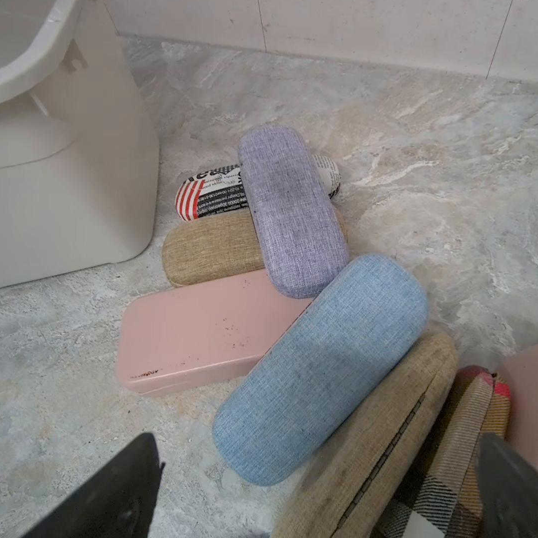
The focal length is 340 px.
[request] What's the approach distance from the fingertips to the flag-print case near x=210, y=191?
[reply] About 24.3 centimeters
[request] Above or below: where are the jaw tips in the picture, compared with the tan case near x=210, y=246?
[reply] Below
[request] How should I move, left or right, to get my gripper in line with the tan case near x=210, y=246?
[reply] Left
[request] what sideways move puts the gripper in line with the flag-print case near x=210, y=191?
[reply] 9.7 centimeters to the left
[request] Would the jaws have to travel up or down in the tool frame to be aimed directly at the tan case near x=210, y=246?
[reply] Down
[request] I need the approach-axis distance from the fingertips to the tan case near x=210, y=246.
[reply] About 19.3 centimeters
